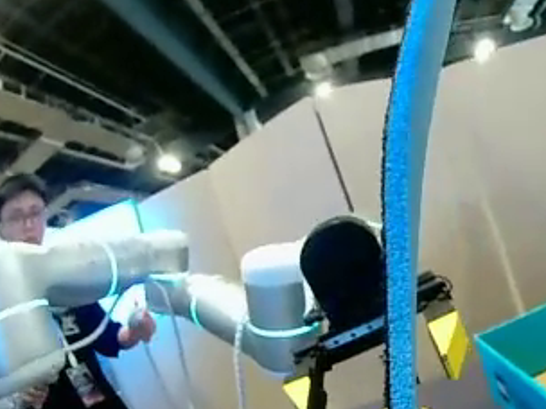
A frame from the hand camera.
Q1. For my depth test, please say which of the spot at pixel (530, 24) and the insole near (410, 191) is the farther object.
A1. The spot at pixel (530, 24), I'd say.

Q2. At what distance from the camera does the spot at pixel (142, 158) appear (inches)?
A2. 271.5 inches, roughly.

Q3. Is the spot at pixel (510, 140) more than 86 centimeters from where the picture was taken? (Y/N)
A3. Y

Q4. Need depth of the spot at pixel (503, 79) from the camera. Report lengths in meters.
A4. I'd estimate 1.578 meters.

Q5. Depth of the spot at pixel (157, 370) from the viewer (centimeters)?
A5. It's about 195.8 centimeters away.

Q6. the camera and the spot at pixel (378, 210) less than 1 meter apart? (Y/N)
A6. N

